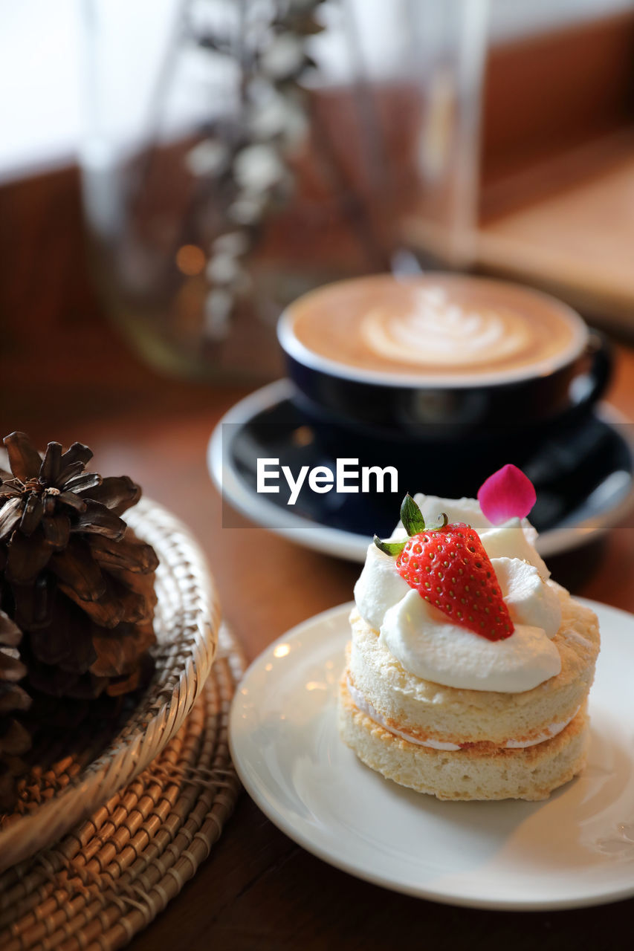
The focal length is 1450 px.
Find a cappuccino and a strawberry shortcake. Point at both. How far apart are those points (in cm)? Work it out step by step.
Cappuccino: at (431, 331), depth: about 51.1 cm
Strawberry shortcake: at (467, 654), depth: about 33.4 cm
Difference across the image: about 9.2 cm
Depth difference = 51.1 - 33.4 = 17.7 cm
Straight-line distance = sqrt(difference across the image^2 + depth difference^2) = sqrt(9.2^2 + 17.7^2) = 19.9 cm
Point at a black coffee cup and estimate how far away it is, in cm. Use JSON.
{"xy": [447, 403], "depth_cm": 45.8}
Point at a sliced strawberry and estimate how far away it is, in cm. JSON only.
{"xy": [456, 578], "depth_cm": 33.9}
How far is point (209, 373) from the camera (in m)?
0.606
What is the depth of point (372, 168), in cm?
64.0
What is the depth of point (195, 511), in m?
0.507
